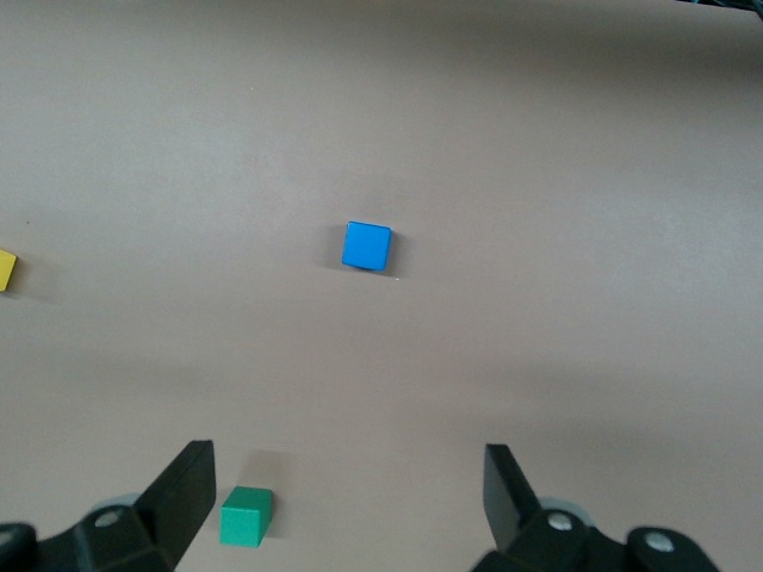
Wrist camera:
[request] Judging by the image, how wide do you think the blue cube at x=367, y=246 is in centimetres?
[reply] Approx. 5.4 cm.
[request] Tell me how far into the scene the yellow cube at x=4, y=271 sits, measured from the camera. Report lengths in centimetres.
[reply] Approx. 57.8 cm.
